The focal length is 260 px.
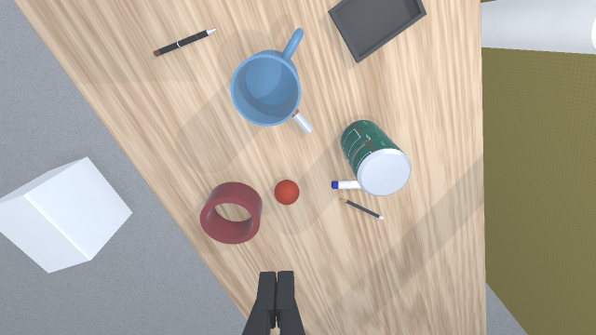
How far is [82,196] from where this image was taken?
131.8 centimetres

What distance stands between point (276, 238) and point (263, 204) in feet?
0.280

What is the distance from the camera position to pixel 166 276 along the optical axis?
1.865 metres

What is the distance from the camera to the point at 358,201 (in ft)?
1.558

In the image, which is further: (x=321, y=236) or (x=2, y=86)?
(x=2, y=86)

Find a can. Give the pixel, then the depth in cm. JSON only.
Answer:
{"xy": [374, 158], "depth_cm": 30.0}

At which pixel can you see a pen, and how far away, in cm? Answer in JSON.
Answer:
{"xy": [182, 42], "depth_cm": 34.0}

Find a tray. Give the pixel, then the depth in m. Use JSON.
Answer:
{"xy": [373, 22], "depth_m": 0.341}

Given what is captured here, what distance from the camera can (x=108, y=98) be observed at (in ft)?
1.236

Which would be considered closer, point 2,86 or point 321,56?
point 321,56

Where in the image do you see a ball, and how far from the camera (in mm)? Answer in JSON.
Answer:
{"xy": [286, 192], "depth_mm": 414}

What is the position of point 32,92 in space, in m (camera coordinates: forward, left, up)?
(1.259, 1.297, 0.366)

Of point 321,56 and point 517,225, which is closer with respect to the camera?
point 321,56

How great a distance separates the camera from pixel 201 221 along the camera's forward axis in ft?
1.392

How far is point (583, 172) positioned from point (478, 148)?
30.7 centimetres

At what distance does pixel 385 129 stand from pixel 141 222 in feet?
5.645

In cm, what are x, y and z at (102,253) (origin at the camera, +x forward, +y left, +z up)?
(174.5, 131.9, -58.2)

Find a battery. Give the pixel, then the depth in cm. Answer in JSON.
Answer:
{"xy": [302, 122], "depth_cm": 38.8}

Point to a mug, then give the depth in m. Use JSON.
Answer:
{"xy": [268, 85], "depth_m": 0.372}

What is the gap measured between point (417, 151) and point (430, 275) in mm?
318

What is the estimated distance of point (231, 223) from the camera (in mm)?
479

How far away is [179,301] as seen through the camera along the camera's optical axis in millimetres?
1989

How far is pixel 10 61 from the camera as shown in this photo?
1.194 m
